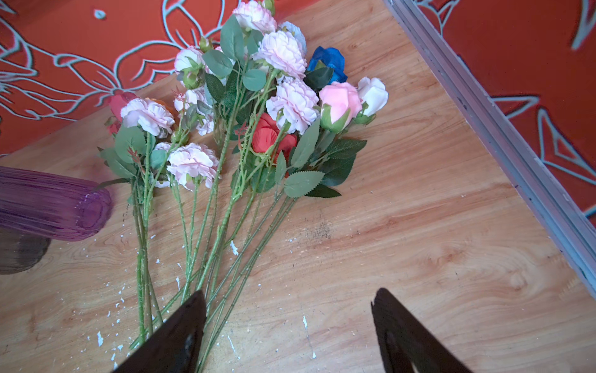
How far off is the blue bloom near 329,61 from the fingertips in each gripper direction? Right: 6.3 centimeters, up: 9.5 centimeters and forward: 29.4 centimeters.
